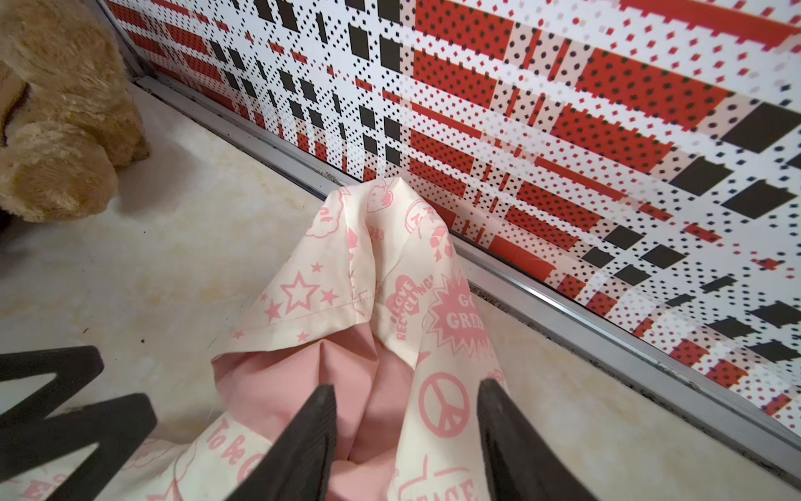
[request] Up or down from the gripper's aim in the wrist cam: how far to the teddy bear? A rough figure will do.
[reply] up 3 inches
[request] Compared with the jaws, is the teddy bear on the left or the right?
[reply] left
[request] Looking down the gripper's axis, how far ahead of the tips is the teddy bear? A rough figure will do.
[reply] ~9 inches
